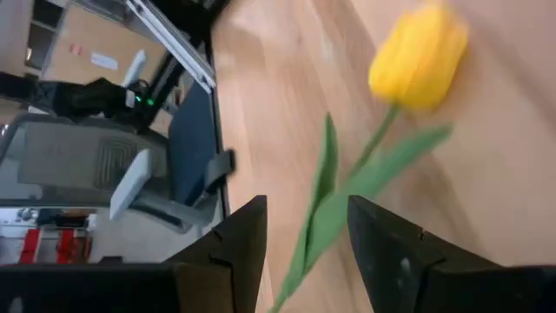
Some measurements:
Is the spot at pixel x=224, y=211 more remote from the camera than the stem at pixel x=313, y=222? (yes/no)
Yes.

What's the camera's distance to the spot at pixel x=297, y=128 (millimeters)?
The spot at pixel x=297, y=128 sits about 224 millimeters away.

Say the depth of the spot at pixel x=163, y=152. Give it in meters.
About 1.306 meters.

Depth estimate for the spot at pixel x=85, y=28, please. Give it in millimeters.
Estimated at 2636 millimeters.

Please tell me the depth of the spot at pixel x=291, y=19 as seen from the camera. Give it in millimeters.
260 millimeters from the camera.

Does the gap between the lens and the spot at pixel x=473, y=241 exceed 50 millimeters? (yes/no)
Yes.

